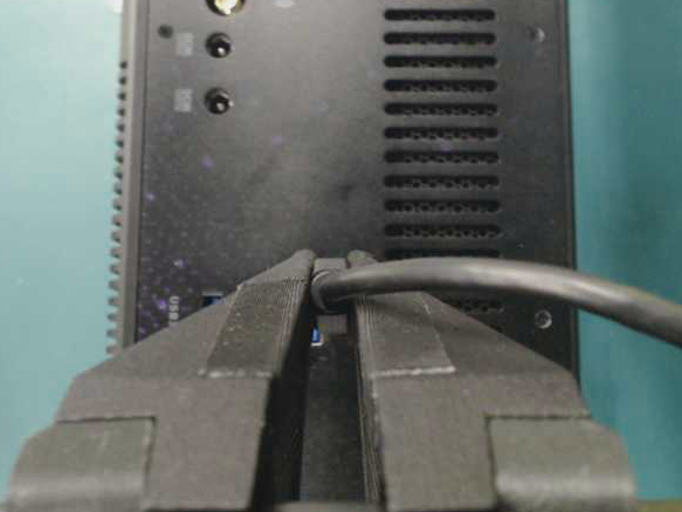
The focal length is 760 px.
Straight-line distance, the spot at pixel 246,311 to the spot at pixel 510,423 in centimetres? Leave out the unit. 5.1
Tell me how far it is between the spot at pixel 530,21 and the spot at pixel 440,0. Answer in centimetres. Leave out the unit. 2.2
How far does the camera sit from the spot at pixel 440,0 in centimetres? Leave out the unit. 18.1
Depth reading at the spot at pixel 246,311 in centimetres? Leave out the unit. 11.8
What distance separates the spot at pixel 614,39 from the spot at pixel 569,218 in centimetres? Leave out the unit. 20.3
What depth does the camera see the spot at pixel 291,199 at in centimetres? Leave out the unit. 17.8
